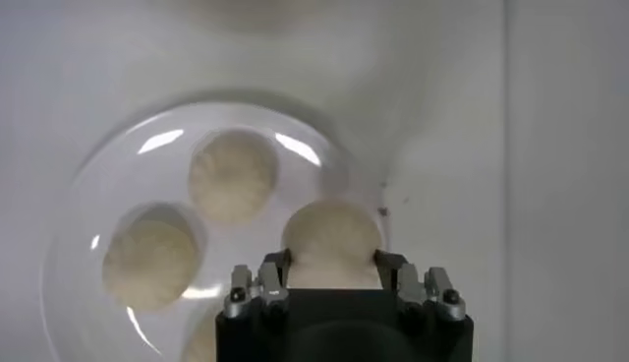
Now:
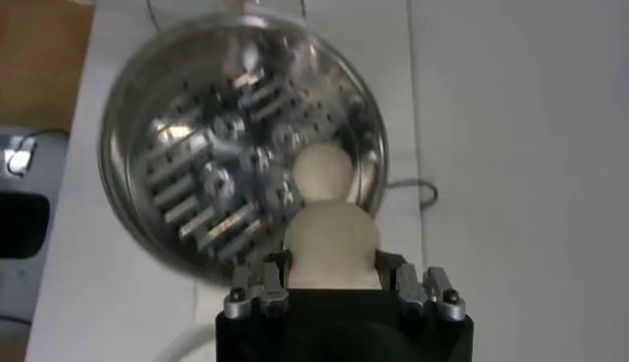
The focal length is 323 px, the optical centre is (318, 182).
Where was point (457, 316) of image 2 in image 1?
on the gripper
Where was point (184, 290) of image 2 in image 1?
[145, 77]
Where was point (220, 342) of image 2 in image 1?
on the gripper
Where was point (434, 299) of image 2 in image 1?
on the gripper
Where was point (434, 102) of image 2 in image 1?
out of view
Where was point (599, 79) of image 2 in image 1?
out of view
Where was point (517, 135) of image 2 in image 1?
out of view
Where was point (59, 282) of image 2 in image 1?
out of view
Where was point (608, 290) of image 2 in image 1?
out of view
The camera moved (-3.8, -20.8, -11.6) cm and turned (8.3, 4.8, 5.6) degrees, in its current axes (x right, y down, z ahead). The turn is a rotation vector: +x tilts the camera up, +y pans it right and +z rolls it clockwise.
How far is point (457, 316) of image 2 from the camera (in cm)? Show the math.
In image 1: it moves with the camera, so can't triangulate
Depth by eye ~ 14.4 cm
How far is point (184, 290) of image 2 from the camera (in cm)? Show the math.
In image 1: (145, 77)
Lens distortion: small
Corrected for the turn = (145, 77) rotated by (-8.3, -4.8, -5.6) degrees = (107, 141)
Shift in y = 141 - 290 = -149 px
Pixels from centre = 141 - 182 = -41 px
Depth = (focal length * move down - pixels from centre * move ahead) / shift = (323 * (-20.8) - (-41) * (-11.6)) / (-149) = (-6718.4 - 475.6) / (-149) = -7194 / (-149) = 48.3 cm
